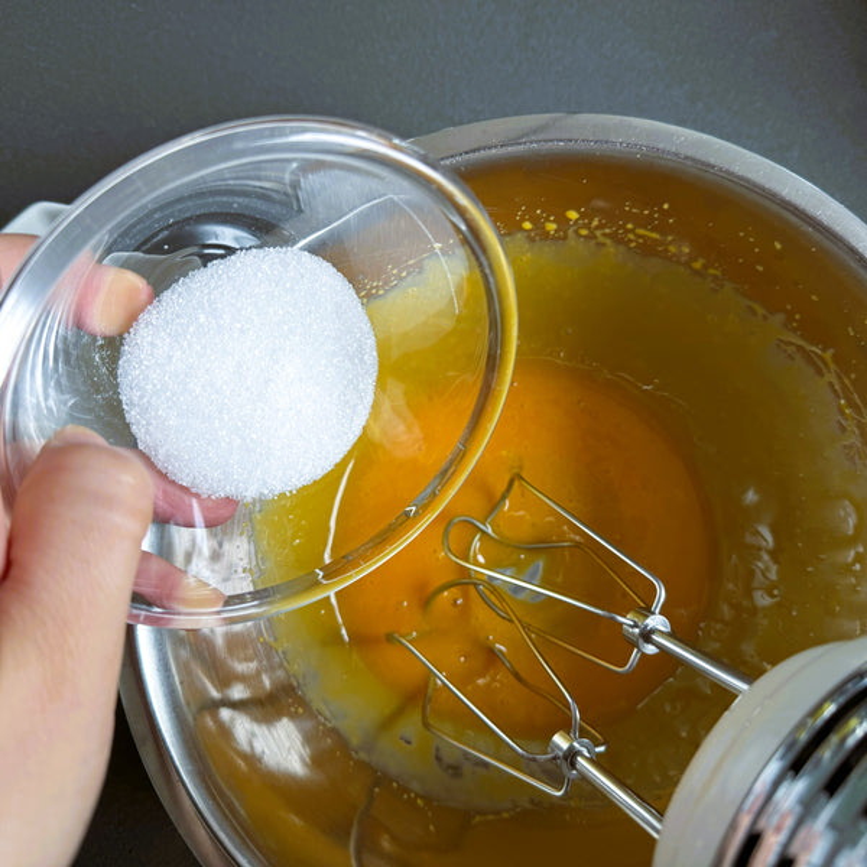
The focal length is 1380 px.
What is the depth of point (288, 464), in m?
0.422
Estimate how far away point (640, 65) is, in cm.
56.9
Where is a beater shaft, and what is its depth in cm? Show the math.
Pixel: (681, 650)
Opposite edges: (627, 619), (747, 688)
Apparent size = sqrt((747 - 627)**2 + (688 - 619)**2) = 138 px
True size ~ 4.5 cm
Distance = focal length * true size / apparent size = 1380 * 4.5 / 138 = 45.0 cm
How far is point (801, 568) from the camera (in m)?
0.510
